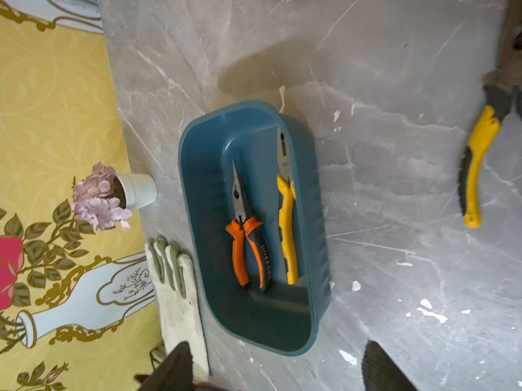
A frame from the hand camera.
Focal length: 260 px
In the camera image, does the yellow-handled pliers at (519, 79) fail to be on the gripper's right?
no
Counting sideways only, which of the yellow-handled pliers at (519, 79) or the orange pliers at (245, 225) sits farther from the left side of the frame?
the yellow-handled pliers
